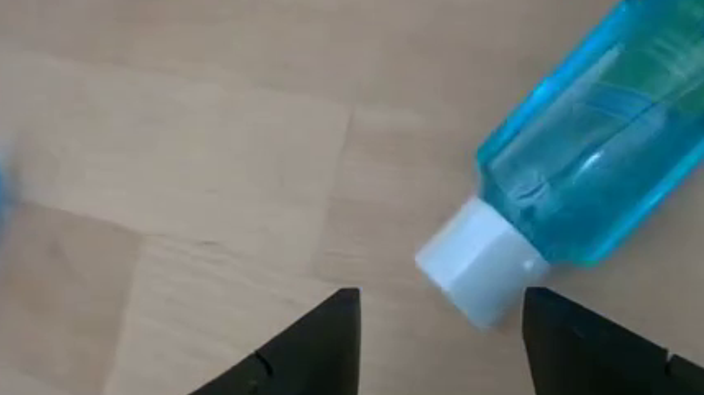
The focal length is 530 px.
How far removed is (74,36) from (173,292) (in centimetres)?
9.5

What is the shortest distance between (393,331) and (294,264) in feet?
0.106

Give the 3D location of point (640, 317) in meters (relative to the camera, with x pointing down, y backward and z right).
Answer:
(0.028, -0.117, 0.067)

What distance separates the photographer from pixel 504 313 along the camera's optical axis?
124 millimetres

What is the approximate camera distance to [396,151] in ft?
0.470

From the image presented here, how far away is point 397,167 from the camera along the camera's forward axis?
0.466 ft

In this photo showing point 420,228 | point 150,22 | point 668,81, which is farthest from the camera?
point 150,22

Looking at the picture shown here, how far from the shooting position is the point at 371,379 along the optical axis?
0.432ft

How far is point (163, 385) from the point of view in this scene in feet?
0.483

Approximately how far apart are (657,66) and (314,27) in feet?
0.308

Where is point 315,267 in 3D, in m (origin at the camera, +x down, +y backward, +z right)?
(0.019, -0.142, -0.009)

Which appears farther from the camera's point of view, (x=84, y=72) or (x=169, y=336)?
(x=84, y=72)

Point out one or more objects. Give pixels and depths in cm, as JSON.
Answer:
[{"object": "blue bottle", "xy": [635, 133], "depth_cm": 10.5}]

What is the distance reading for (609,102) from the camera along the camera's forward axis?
0.350 ft

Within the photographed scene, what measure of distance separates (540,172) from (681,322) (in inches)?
1.96

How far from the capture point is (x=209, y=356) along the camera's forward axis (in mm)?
145

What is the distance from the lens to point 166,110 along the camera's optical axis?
6.55 inches

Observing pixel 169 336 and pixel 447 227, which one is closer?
pixel 447 227
